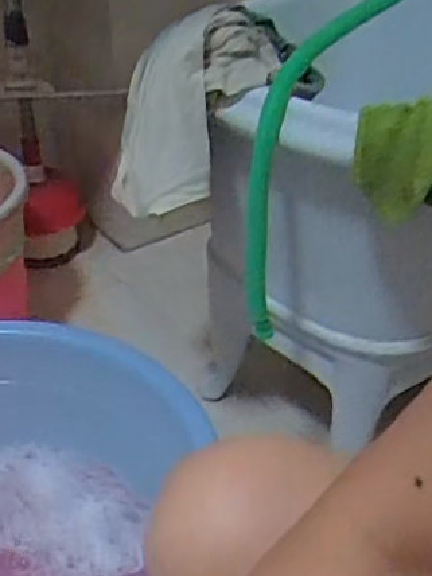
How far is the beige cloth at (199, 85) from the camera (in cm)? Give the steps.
Opposite edges: (246, 8), (128, 213)
Actual size ~ 22.9 cm
Size in pixels = sqrt((246 - 128)**2 + (213 - 8)**2) = 237 px
Focal length ~ 780 px
Depth = focal length * actual size / size in pixels = 780 * 22.9 / 237 = 75.4 cm
